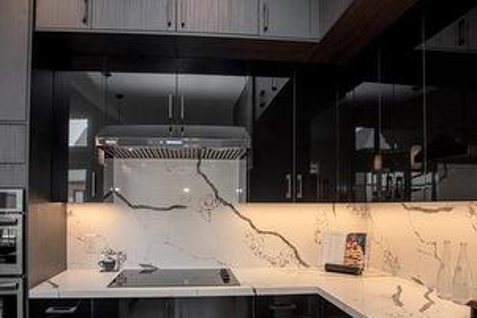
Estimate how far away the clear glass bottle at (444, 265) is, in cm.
194.1
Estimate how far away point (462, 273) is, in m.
1.85
